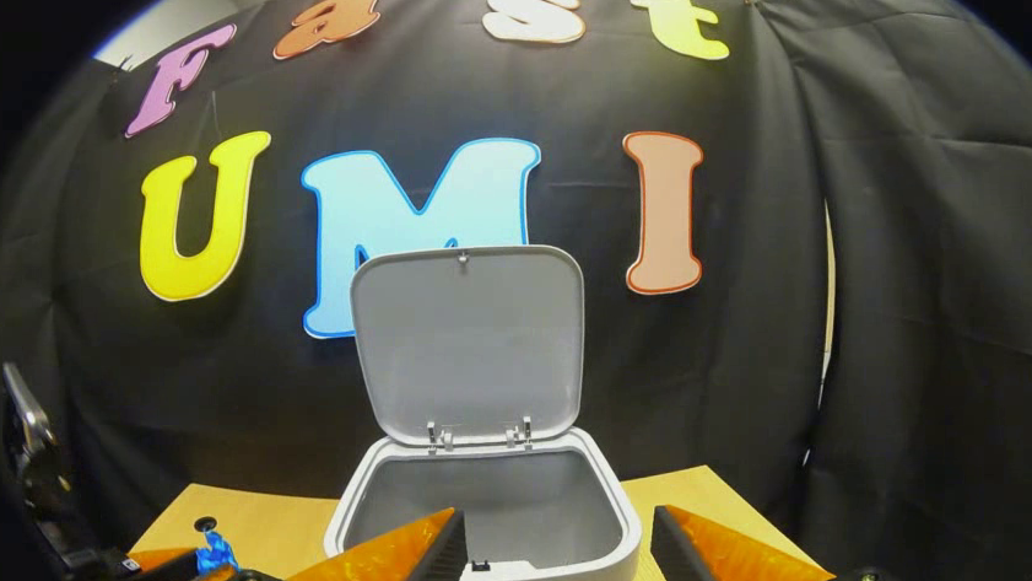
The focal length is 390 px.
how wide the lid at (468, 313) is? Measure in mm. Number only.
183

